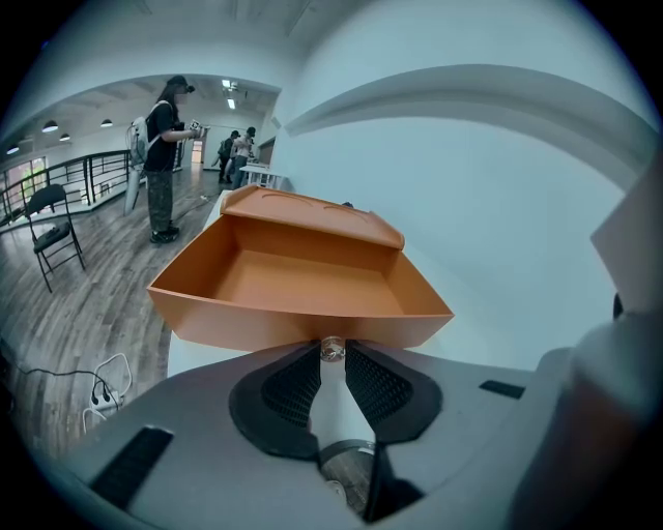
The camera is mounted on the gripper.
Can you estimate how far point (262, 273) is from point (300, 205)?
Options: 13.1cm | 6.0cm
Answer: 13.1cm
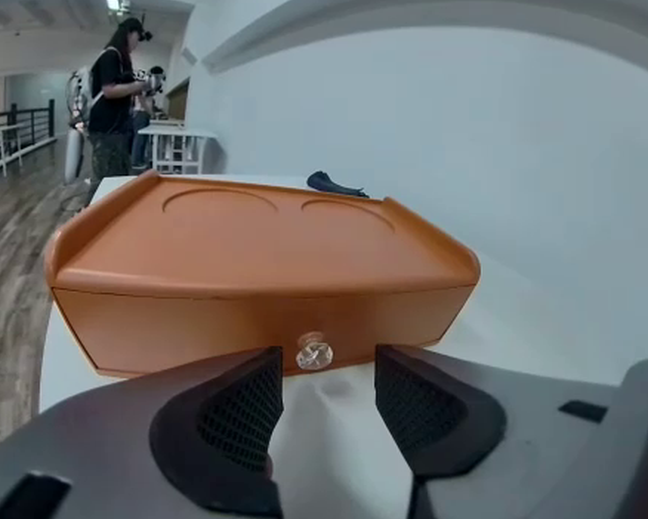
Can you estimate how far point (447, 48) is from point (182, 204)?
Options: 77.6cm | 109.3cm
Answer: 77.6cm
